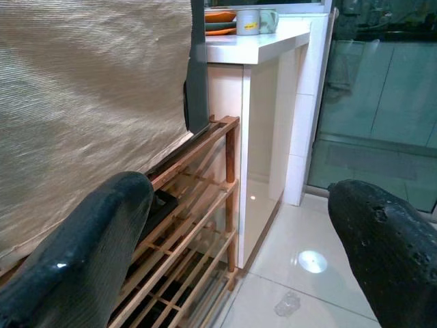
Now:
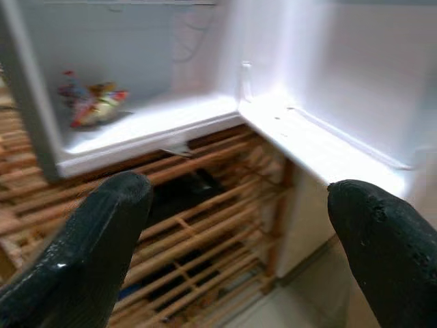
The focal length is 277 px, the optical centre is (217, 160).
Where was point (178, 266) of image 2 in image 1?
[152, 295]
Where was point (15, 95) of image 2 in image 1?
out of view
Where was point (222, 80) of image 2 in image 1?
hidden
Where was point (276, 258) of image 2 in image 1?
[236, 252]
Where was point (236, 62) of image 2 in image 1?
hidden
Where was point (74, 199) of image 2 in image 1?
hidden
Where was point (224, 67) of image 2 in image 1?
hidden
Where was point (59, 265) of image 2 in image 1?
on the gripper
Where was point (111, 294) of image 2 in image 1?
on the gripper
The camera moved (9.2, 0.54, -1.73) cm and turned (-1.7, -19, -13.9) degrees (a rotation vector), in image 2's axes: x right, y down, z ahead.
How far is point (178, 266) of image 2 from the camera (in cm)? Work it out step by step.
Match in image 1: (152, 295)
Lens distortion: small
Corrected for the turn = (152, 295) rotated by (1.7, 19, 13.9) degrees = (217, 272)
Disparity in x = 217 - 178 = 39 px
Pixels from centre = 217 - 217 = 0 px
Depth = (focal length * move right - pixels from centre * move ahead) / disparity = (277 * 9.2 - 0 * (-1.73)) / 39 = (2548.4 - 0) / 39 = 2548.4 / 39 = 65.3 cm
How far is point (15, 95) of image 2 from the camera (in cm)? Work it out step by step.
Match in image 1: out of view, so can't triangulate
Depth by eye ~ 33.4 cm
